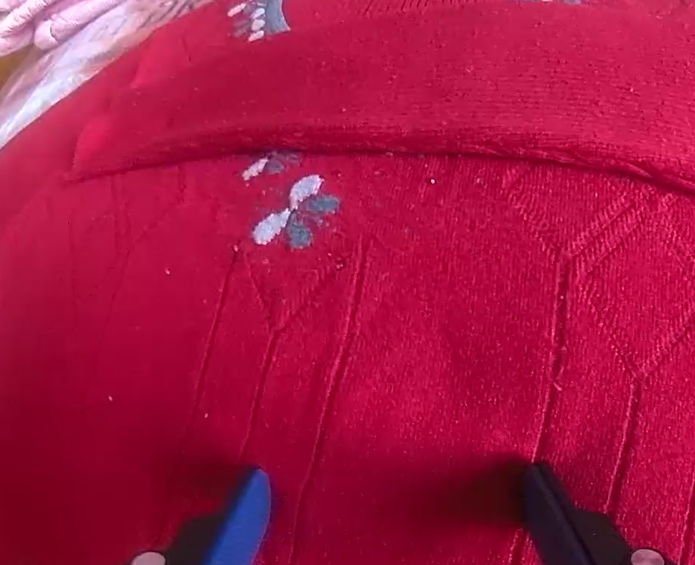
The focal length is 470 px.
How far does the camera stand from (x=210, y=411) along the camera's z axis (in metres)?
0.138

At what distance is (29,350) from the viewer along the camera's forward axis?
18.4 cm

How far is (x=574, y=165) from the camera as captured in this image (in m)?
0.138

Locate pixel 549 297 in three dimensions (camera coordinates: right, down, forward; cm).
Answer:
(5.6, 0.3, 12.1)

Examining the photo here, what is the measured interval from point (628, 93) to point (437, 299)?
10.9cm

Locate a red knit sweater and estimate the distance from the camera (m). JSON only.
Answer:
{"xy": [433, 318], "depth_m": 0.130}

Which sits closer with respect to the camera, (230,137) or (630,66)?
(630,66)

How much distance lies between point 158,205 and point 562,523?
190 millimetres

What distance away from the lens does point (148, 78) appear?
269mm

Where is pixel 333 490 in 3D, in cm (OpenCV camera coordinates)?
(-0.5, 5.5, 11.5)

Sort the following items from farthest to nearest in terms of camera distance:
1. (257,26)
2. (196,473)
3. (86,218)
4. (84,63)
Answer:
(84,63), (257,26), (86,218), (196,473)

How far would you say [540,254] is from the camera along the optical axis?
0.128m

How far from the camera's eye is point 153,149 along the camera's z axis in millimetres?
211

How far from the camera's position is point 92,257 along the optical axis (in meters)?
0.193

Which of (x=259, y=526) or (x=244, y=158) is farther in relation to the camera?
(x=244, y=158)

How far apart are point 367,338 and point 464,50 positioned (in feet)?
0.410

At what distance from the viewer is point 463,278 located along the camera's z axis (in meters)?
0.132

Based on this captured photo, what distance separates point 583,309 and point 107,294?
6.99 inches
